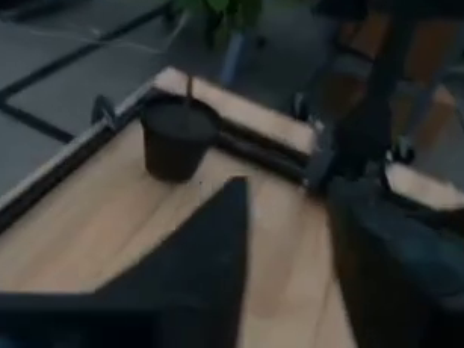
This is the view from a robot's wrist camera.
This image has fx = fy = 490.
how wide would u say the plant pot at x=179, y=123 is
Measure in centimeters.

about 10.1 cm

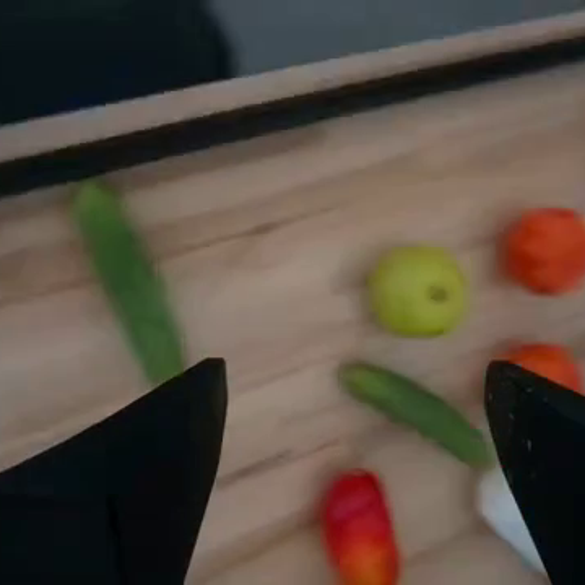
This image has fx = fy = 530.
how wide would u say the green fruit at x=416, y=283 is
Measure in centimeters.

about 6.9 cm

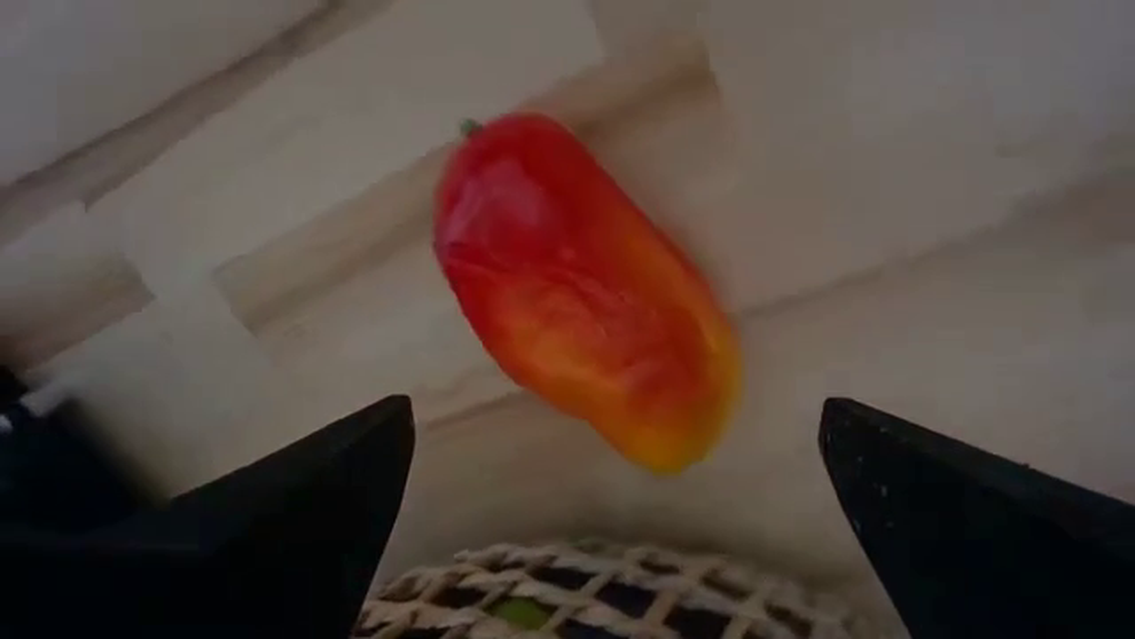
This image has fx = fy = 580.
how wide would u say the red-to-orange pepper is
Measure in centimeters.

about 5.8 cm

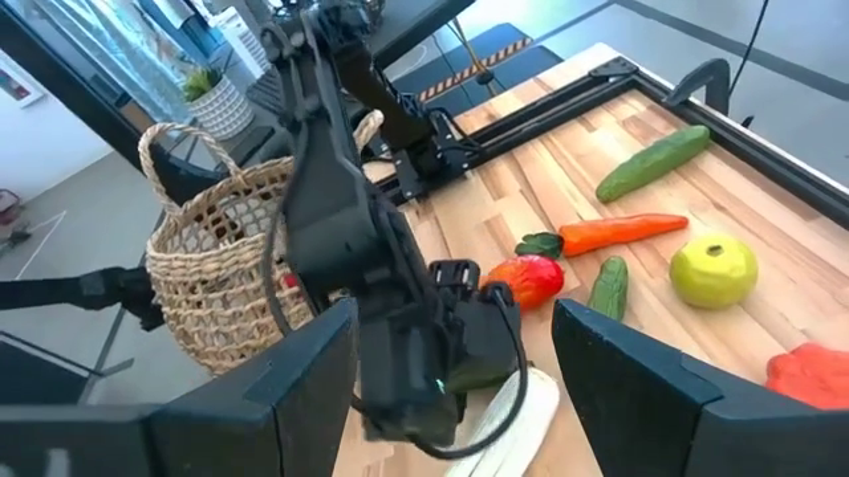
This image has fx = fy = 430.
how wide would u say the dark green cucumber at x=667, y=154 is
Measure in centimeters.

about 4.2 cm

